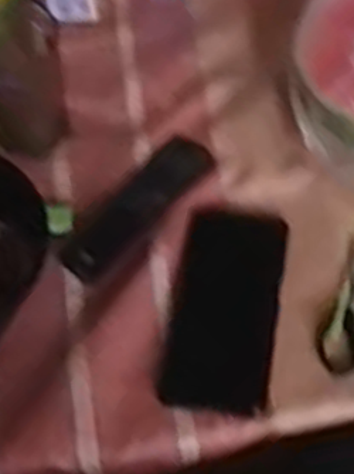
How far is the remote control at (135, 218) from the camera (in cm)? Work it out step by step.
Edge pixels: (65, 269), (201, 144)
True span across the view ≈ 14.7 cm
Span in pixels = √((201 − 65)² + (269 − 144)²) = 185 px
Focal length ≈ 890 px
Depth = focal length × true span / span in pixels = 890 × 14.7 / 185 = 70.7 cm
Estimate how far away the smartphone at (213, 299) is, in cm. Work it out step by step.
Edge pixels: (235, 210), (209, 412)
True span across the view ≈ 15.2 cm
Span in pixels = √((235 − 209)² + (412 − 210)²) = 204 px
Depth = focal length × true span / span in pixels = 890 × 15.2 / 204 = 66.3 cm
